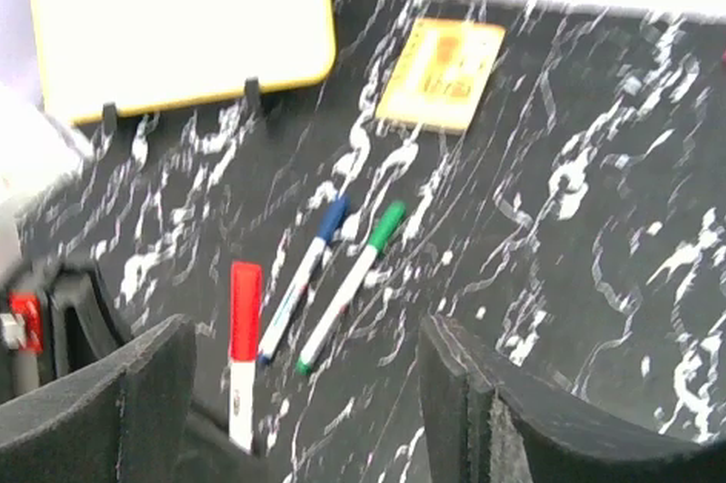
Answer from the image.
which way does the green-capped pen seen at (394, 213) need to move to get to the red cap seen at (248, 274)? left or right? left
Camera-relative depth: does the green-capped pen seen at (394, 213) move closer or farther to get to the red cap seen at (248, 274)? closer
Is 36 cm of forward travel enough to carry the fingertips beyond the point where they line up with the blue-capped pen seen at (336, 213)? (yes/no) yes
